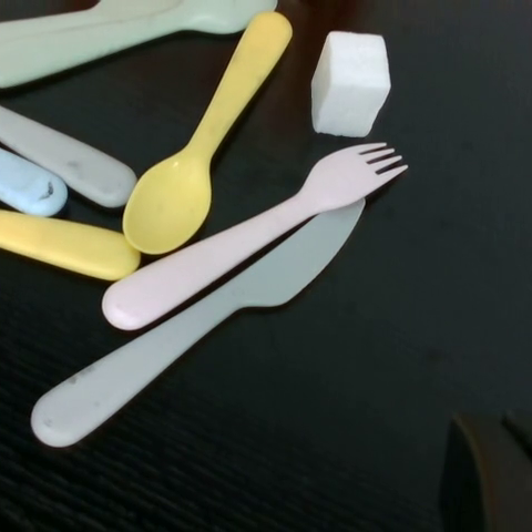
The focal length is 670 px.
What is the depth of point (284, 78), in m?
0.340
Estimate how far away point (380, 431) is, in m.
0.266
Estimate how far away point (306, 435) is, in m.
0.262
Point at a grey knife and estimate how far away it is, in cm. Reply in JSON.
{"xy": [74, 407], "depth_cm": 24.9}
